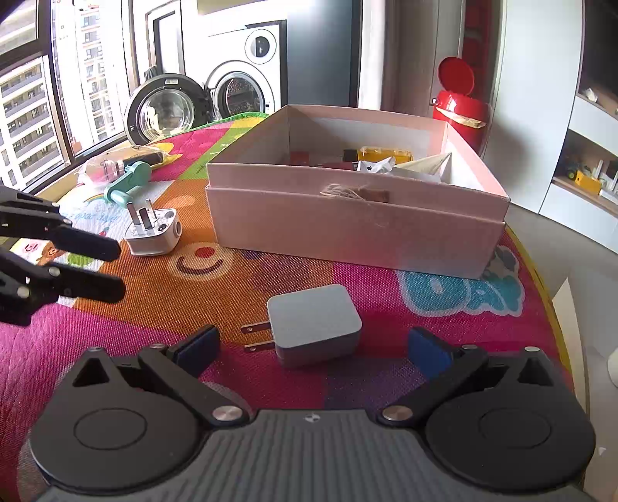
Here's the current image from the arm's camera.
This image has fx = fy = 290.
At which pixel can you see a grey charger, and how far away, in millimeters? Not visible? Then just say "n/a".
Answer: x=315, y=324, 137 millimetres
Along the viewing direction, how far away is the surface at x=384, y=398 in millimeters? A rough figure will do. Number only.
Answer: 127
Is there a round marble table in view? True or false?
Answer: False.
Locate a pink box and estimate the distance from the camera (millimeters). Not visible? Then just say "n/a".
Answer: x=359, y=228, 180 millimetres
